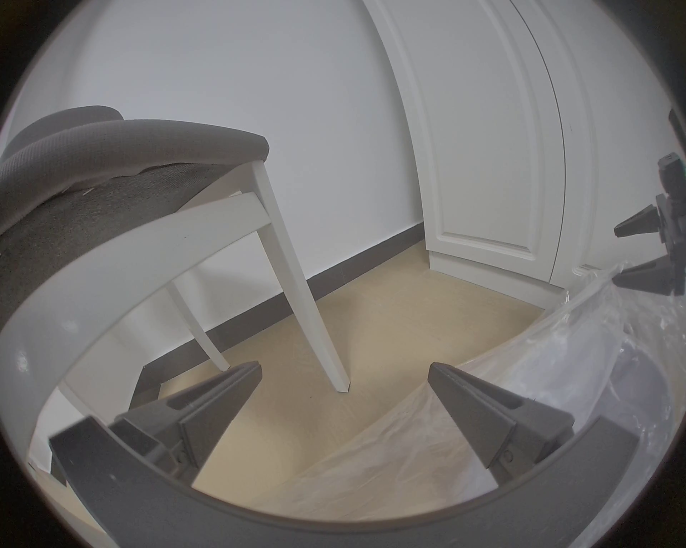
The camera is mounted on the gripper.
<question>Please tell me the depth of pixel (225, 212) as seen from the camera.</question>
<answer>Roughly 13.3 cm</answer>
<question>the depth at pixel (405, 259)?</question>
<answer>Roughly 78.4 cm</answer>
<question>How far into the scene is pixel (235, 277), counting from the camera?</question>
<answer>Roughly 51.0 cm</answer>
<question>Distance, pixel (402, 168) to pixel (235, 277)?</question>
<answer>Roughly 78.7 cm</answer>
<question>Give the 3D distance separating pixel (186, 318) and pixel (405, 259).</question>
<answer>Roughly 80.0 cm</answer>
